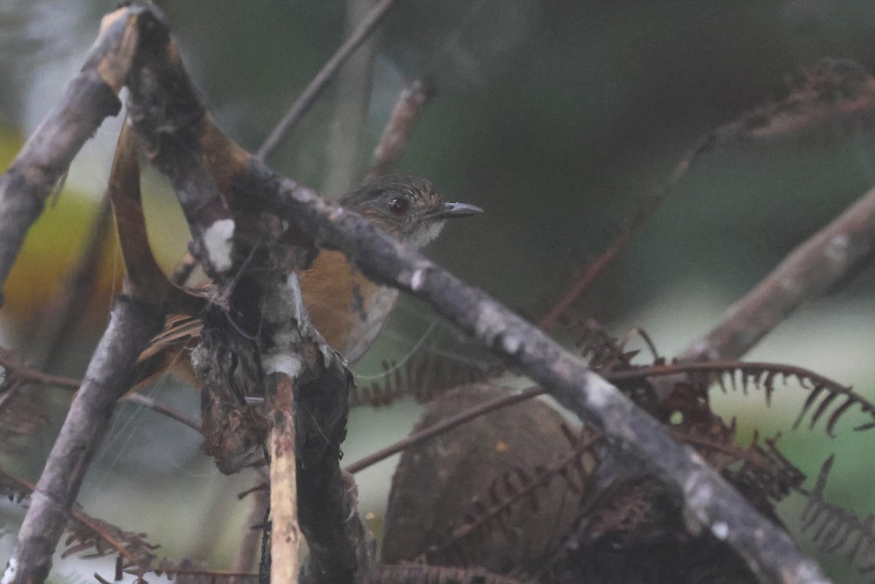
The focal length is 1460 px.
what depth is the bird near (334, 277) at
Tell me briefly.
The camera is separated from the bird near (334, 277) by 497 millimetres.

